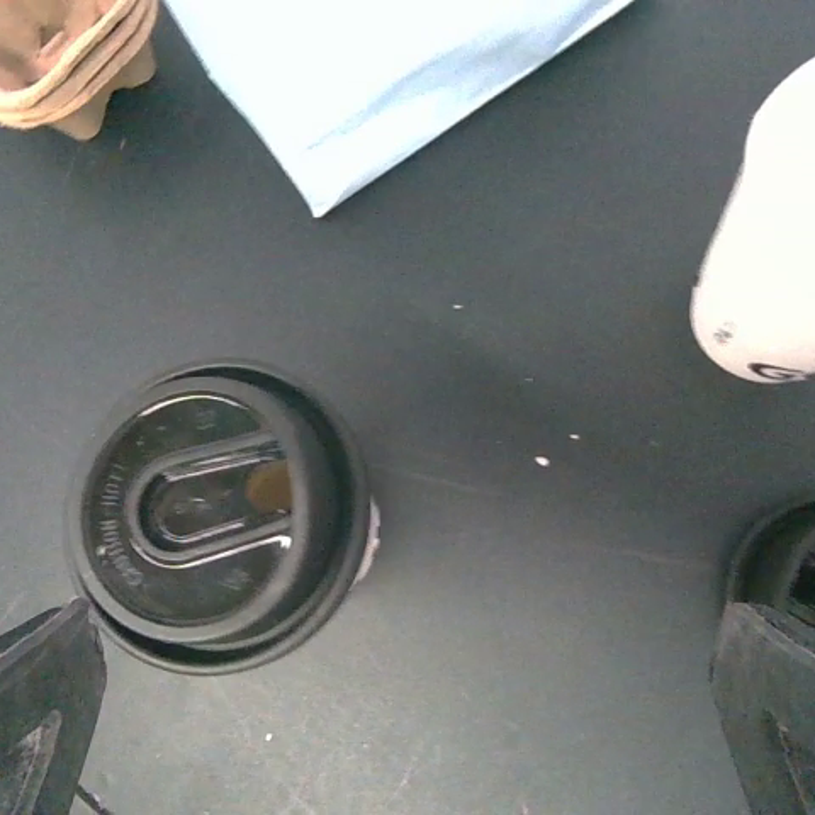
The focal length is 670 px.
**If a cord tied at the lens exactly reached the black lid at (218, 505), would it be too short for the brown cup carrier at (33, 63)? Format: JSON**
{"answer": "yes"}

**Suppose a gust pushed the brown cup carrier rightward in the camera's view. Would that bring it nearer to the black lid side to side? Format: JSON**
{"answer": "yes"}

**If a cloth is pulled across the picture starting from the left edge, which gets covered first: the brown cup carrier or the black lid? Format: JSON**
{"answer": "the brown cup carrier"}

